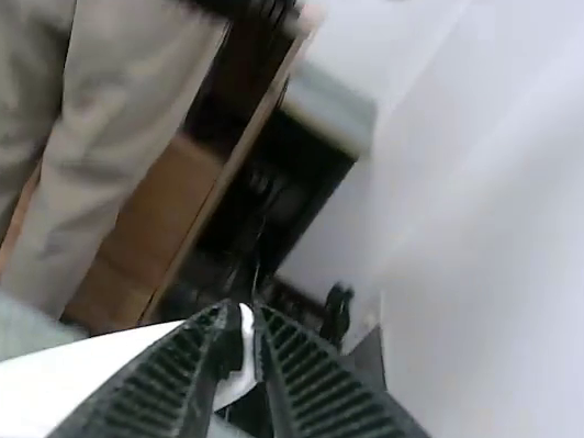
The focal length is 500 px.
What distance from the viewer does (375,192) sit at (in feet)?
5.170

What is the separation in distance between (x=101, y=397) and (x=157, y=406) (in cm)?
1.0

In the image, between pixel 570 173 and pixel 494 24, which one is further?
pixel 494 24

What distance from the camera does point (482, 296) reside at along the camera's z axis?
983 mm

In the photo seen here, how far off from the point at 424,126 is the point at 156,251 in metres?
0.866

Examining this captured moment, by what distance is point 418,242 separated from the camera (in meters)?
1.278

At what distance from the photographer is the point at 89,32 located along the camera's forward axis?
0.594 metres

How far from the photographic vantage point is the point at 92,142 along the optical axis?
67.2 cm

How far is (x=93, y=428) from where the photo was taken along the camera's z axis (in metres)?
0.083

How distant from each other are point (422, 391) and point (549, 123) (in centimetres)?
60.2

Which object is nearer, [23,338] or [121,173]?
[23,338]

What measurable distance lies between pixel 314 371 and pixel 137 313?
1222 millimetres

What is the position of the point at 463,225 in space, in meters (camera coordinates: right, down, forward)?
(0.388, 0.015, 1.142)

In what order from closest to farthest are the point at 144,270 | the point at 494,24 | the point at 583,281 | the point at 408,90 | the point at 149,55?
the point at 149,55 → the point at 583,281 → the point at 144,270 → the point at 494,24 → the point at 408,90

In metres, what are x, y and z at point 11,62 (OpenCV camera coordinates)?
(-0.350, -0.196, 0.618)

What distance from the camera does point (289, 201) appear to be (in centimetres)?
150.9

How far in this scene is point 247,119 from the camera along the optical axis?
1052 millimetres

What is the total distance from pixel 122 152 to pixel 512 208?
0.760m

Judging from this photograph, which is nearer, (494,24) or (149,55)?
(149,55)

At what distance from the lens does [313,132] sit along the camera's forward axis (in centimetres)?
136.2

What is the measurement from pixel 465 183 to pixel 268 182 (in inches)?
21.72

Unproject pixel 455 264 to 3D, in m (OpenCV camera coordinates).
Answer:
(0.359, 0.099, 1.110)

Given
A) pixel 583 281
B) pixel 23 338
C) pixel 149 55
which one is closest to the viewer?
pixel 23 338
